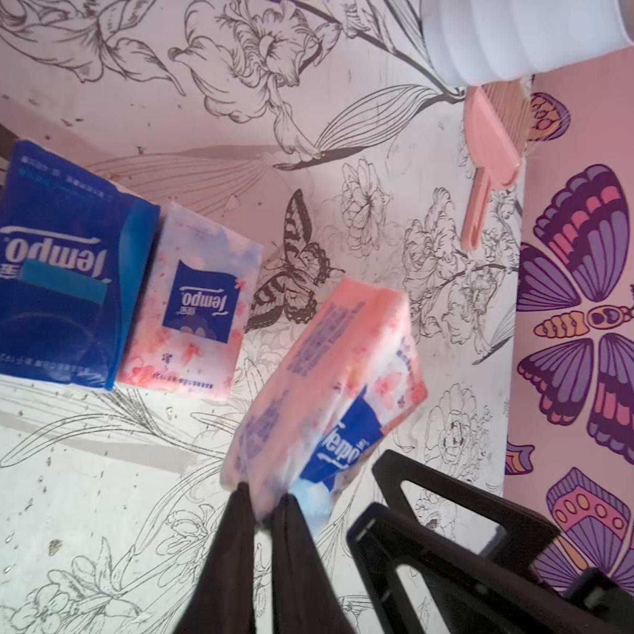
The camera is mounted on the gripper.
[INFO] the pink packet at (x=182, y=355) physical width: 4.7 centimetres
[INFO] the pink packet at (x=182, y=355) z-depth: 14.8 centimetres
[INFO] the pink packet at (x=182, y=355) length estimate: 6.9 centimetres
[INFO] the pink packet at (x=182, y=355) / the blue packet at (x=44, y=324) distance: 5.0 centimetres
